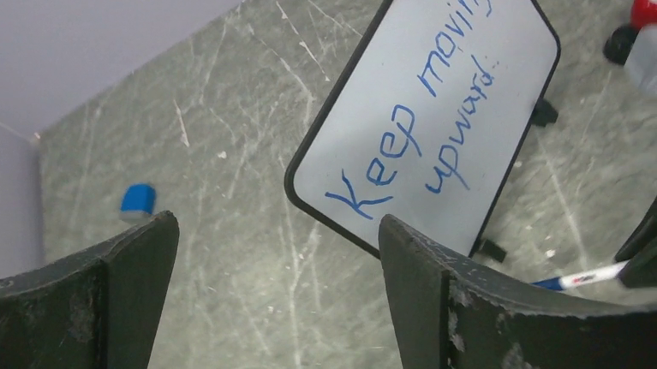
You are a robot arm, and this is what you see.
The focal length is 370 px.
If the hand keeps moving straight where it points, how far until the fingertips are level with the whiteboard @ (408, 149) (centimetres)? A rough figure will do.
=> ~12 cm
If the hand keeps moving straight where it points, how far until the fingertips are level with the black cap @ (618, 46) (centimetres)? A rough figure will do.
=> ~27 cm
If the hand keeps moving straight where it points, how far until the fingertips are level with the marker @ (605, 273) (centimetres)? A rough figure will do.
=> ~4 cm
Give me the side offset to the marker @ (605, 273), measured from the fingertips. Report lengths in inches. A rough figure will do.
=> 9 in to the right
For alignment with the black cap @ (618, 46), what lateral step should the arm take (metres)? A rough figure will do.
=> 0.34 m to the right
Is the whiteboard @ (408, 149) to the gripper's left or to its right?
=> right
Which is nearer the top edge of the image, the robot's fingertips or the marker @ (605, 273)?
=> the robot's fingertips
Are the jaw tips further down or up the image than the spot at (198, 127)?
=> down
